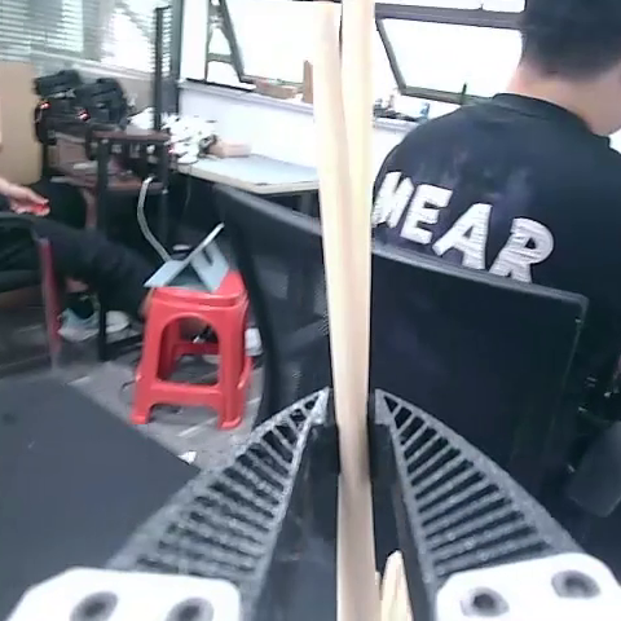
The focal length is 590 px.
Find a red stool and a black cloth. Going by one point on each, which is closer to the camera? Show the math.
Red stool: at (221, 309), depth ≈ 178.2 cm
Black cloth: at (503, 186), depth ≈ 66.7 cm
Comparison: 66.7 < 178.2
Closer to the camera: black cloth
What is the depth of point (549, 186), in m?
0.650
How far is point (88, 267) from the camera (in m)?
1.903
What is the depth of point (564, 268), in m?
0.651
